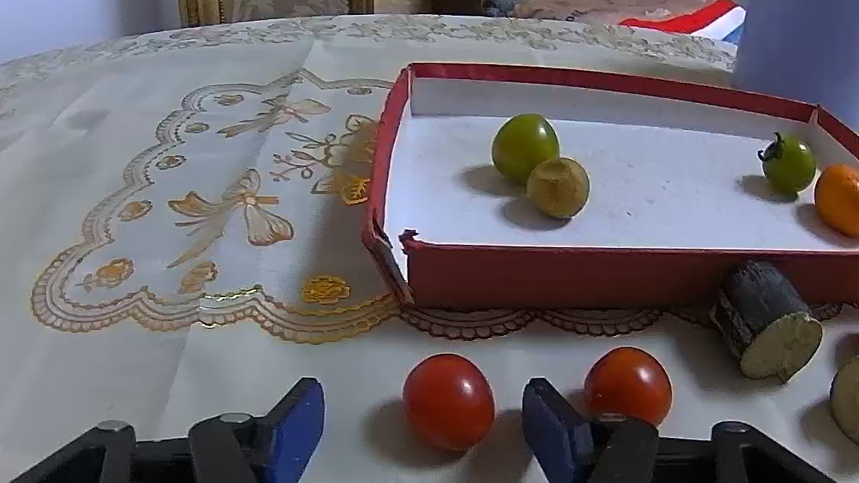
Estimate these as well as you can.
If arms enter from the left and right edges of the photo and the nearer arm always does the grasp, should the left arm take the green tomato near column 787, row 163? No
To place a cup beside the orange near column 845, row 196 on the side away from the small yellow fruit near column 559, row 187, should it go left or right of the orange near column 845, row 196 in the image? Right
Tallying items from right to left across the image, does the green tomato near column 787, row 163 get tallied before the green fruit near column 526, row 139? Yes
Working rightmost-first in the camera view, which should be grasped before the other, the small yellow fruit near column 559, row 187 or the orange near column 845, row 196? The orange
